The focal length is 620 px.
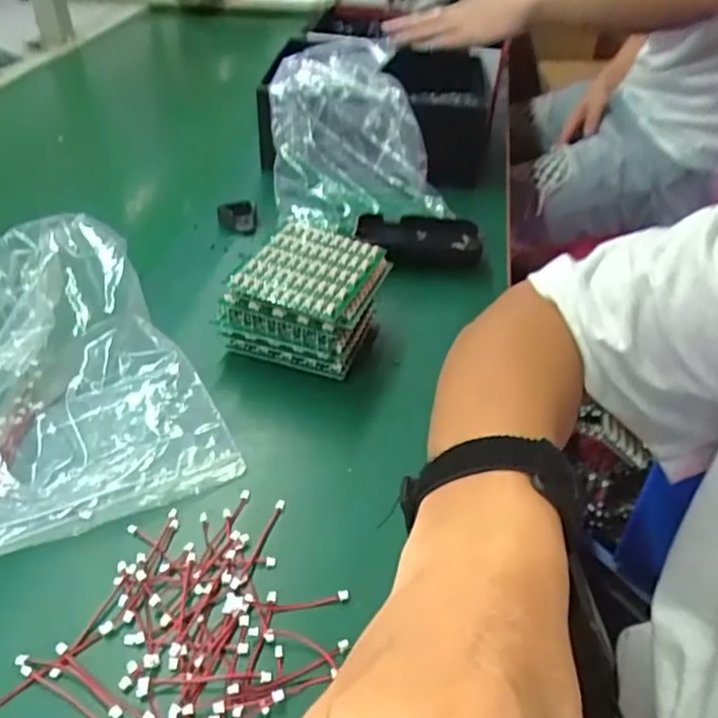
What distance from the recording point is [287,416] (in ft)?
1.349

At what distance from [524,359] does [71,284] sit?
285 millimetres

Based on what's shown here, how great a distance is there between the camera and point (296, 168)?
0.617 m

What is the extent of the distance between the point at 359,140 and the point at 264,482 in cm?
38.7

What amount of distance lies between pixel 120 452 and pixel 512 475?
0.247 m

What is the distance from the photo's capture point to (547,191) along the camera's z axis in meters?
1.127

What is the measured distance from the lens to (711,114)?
1.062m

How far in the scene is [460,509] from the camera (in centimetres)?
22.6

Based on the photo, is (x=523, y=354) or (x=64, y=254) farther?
(x=64, y=254)

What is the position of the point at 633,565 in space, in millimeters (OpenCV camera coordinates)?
(312, 235, 710)

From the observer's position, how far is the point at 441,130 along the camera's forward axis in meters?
0.728

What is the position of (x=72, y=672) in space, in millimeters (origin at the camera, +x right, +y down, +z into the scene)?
(-130, 141, 282)

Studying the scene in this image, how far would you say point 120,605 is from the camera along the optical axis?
30.6cm

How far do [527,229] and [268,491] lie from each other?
2.983ft

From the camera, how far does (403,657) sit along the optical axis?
0.164 metres

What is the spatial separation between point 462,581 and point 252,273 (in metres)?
0.286

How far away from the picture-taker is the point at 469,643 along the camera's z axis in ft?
0.547

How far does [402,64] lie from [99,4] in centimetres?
171.9

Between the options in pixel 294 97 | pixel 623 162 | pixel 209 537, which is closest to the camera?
pixel 209 537

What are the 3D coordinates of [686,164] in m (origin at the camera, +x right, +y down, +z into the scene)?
(0.578, -0.342, 1.101)

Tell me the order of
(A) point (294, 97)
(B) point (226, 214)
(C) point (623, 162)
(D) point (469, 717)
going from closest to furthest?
1. (D) point (469, 717)
2. (B) point (226, 214)
3. (A) point (294, 97)
4. (C) point (623, 162)

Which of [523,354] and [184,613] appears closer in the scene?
[184,613]

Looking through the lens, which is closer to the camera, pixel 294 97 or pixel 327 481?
pixel 327 481
